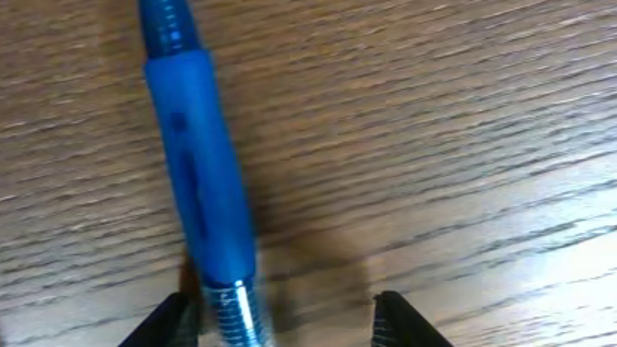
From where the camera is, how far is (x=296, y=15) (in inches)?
3.40

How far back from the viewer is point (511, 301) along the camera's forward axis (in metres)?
0.11

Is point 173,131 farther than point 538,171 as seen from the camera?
No

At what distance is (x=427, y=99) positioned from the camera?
9.4 cm

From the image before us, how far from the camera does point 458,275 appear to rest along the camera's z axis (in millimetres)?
106

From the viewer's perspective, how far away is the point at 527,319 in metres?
0.11

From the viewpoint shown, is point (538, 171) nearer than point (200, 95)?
No

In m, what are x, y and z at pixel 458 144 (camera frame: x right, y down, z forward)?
(0.030, -0.006, 0.097)

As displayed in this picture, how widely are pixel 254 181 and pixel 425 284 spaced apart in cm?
4.3

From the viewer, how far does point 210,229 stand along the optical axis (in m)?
0.08

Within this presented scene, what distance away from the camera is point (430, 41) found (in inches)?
3.56

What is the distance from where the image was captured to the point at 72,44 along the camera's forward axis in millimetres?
84

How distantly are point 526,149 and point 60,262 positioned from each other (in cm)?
9.5

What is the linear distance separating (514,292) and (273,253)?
0.05 m

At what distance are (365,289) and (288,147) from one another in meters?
0.04

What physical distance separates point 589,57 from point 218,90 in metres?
0.07

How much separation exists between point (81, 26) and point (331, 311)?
0.07 metres

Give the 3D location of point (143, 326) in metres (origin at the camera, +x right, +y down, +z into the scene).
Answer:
(-0.026, 0.024, 0.078)

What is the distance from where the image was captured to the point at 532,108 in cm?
9.6

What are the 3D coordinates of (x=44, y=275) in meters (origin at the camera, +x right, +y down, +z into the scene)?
(-0.053, 0.020, 0.096)
